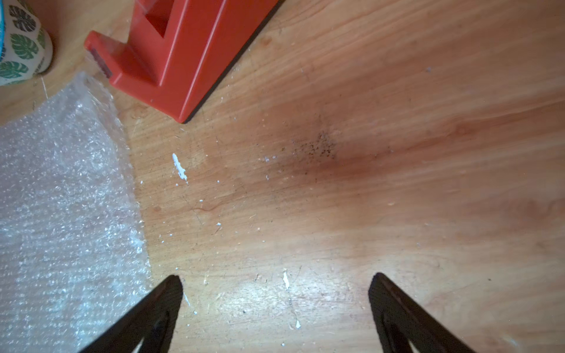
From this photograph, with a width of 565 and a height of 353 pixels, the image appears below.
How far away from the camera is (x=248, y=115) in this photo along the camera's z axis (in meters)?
0.17

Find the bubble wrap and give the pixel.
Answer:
[61,199]

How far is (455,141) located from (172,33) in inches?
7.96

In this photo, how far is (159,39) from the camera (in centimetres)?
13.9

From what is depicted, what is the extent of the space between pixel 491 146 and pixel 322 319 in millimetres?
163

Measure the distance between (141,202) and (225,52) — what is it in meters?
0.16

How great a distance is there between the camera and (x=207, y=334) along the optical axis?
18.5 centimetres

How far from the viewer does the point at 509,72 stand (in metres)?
0.12

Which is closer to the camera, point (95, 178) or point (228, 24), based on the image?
point (228, 24)

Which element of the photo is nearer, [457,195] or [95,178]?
[457,195]

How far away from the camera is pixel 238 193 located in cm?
17.7

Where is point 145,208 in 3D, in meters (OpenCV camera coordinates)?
(-0.137, 0.034, 0.206)

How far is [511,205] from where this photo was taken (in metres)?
0.12

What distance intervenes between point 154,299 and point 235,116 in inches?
5.45

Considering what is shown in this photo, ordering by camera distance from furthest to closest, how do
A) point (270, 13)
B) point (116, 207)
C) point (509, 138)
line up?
point (116, 207) > point (270, 13) > point (509, 138)

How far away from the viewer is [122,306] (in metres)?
0.21

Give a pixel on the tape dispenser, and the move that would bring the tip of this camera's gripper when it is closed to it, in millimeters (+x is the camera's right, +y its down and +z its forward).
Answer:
[184, 61], offset (-70, -128, 52)

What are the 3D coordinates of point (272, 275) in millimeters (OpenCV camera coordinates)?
(-4, 81, 168)

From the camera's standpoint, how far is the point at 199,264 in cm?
18.8
